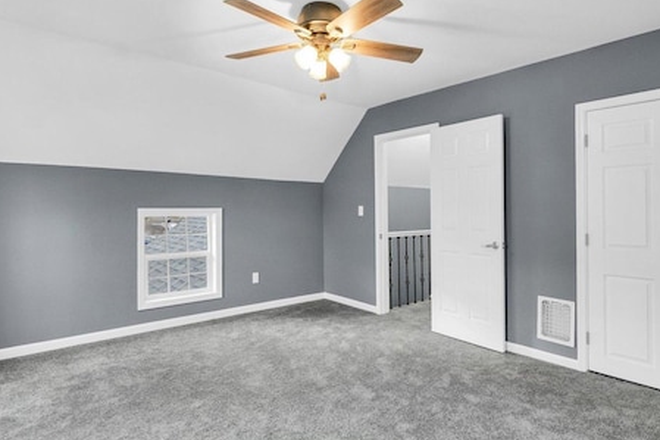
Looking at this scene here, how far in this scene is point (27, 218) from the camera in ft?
12.2

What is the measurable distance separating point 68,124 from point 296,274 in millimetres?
3029

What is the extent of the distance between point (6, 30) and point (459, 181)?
3.65 meters

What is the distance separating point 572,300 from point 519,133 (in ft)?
4.65

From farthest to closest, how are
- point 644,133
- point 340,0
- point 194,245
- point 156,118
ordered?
point 194,245, point 156,118, point 644,133, point 340,0

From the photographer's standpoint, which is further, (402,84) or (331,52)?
(402,84)

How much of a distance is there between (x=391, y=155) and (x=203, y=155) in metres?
2.77

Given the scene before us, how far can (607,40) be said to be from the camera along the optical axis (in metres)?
2.93

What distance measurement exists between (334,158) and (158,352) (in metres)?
3.00

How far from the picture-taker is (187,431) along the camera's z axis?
2.45 metres

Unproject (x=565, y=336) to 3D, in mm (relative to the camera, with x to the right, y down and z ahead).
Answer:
(1850, 905, 3332)

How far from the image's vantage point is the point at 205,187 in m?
4.76

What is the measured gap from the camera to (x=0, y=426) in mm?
2521

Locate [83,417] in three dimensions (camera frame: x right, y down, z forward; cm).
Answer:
(-147, 117, 262)

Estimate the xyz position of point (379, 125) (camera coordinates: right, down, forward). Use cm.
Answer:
(58, -110, 482)

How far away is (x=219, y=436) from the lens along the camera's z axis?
94.3 inches

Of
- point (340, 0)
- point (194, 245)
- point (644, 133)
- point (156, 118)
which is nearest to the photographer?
point (340, 0)

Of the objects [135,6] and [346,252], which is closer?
[135,6]

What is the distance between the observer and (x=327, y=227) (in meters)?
5.69

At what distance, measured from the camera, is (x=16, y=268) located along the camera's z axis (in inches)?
144

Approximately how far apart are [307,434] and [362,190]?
317 centimetres

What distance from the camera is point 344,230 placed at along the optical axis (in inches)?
213
